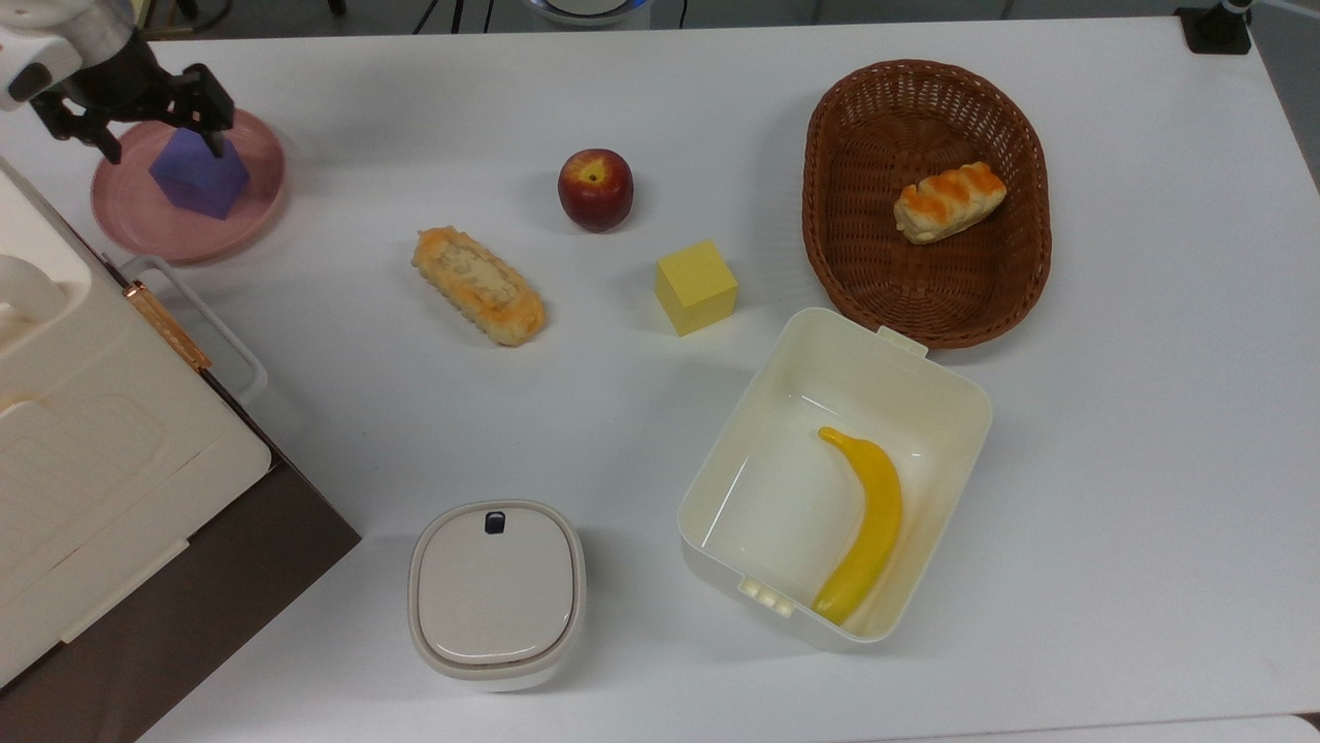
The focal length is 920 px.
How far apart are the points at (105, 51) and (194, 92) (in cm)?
8.7
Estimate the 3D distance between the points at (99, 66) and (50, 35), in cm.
5.1
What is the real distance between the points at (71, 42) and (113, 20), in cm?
3.4
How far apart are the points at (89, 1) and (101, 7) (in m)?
0.011
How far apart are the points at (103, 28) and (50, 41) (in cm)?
3.7
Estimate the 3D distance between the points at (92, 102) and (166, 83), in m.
0.061
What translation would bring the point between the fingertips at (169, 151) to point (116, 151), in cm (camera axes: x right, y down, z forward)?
-4.1, 0.3, -1.4
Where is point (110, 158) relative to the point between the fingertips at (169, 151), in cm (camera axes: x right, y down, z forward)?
-4.4, 1.1, -1.8
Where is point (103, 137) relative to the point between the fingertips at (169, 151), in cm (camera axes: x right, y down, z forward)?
-3.9, -0.3, -3.6
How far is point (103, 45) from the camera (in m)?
0.676
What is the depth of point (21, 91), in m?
0.659
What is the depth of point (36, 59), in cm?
65.1
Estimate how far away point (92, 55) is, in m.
0.676
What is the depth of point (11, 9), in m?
0.624
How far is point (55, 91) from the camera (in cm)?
75.6
